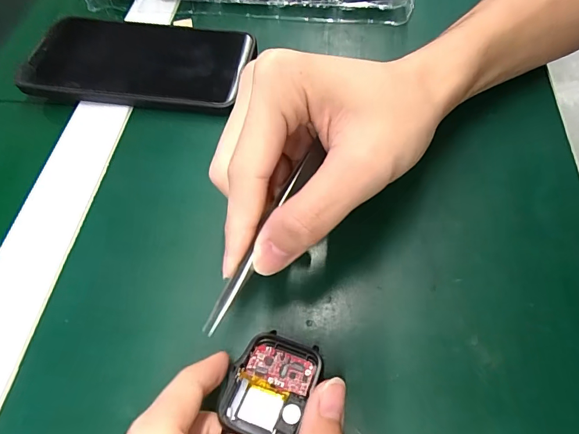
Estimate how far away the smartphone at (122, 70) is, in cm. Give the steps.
Opposite edges: (29, 56), (240, 76)
Physical size across the view ≈ 15.5 cm
Apparent size = √((240 - 29)² + (76 - 56)²) = 212 px
Focal length ≈ 380 px
Depth = focal length × physical size / apparent size = 380 × 15.5 / 212 = 27.8 cm
